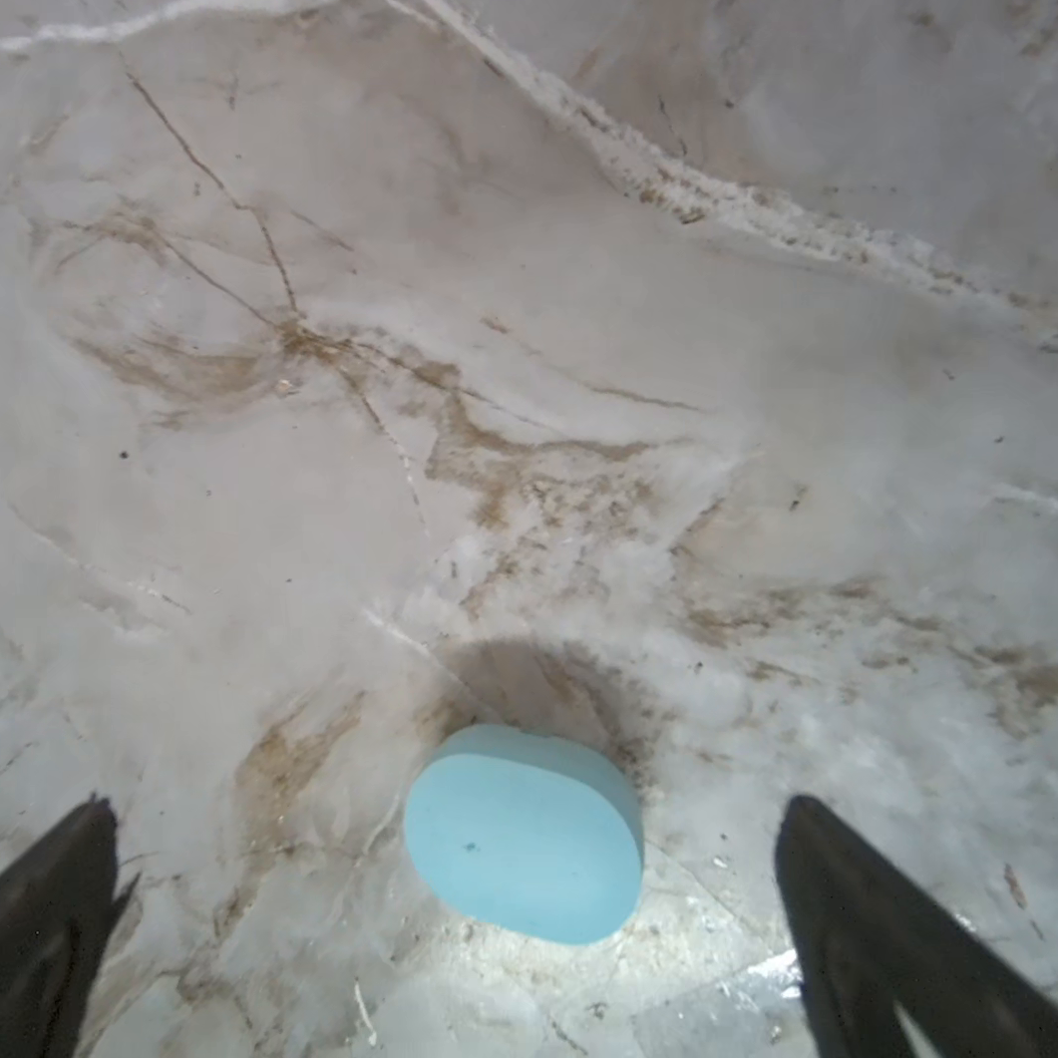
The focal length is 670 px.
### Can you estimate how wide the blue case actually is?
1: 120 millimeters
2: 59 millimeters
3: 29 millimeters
2

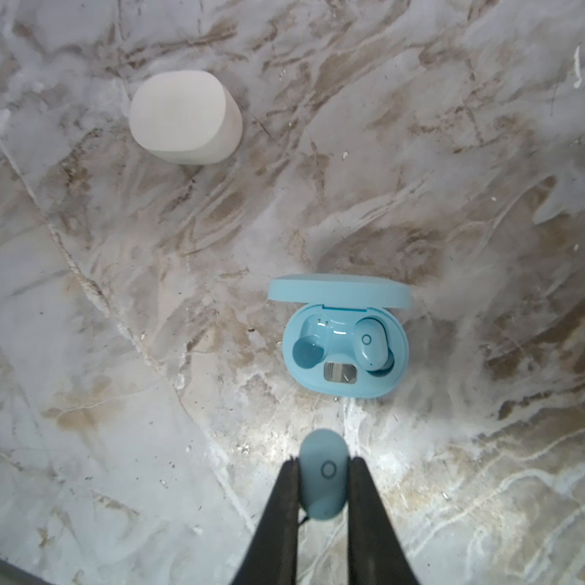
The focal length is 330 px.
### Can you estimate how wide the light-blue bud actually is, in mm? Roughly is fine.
12 millimeters.

